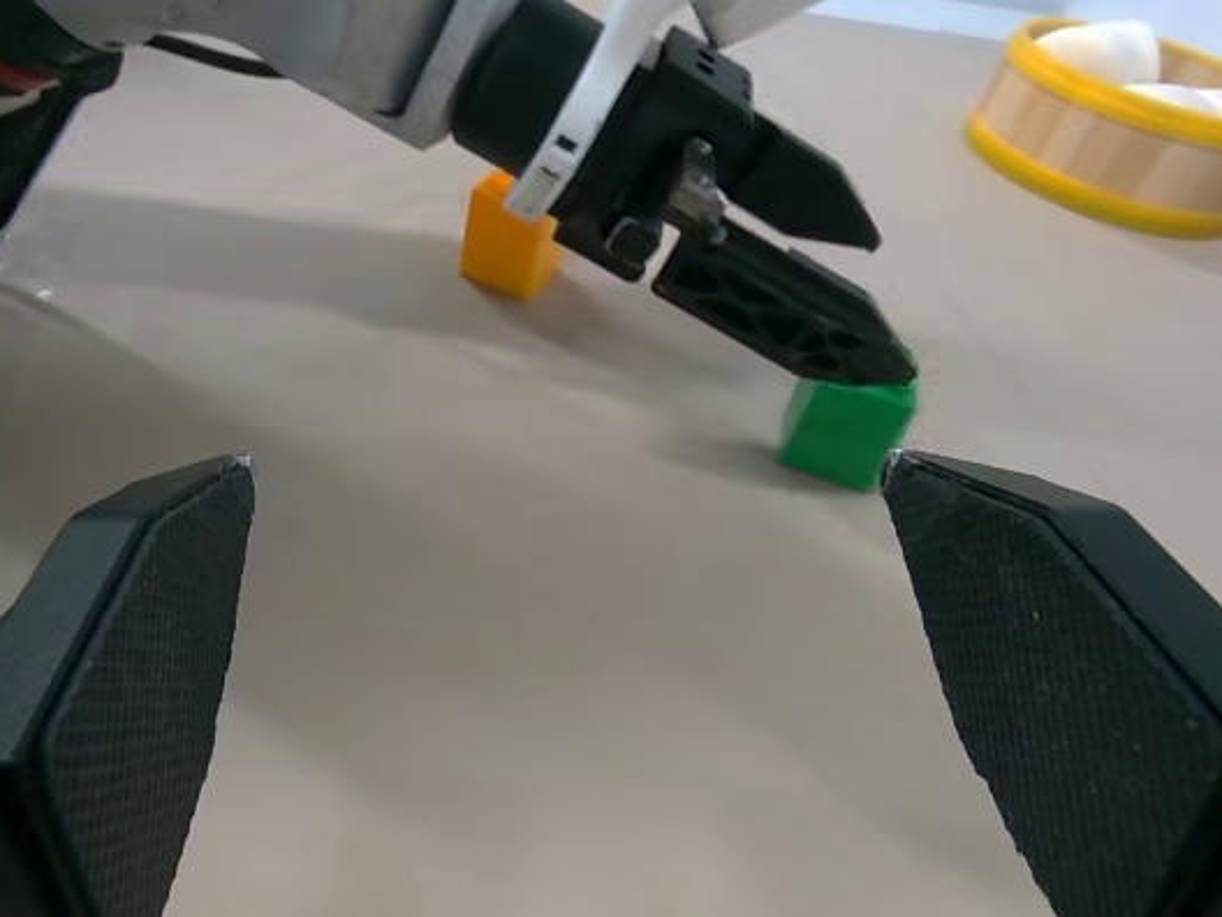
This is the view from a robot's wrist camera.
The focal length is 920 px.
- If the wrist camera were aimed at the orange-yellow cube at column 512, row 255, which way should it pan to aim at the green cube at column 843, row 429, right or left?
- Right.
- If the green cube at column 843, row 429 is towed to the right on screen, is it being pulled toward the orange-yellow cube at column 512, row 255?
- No.
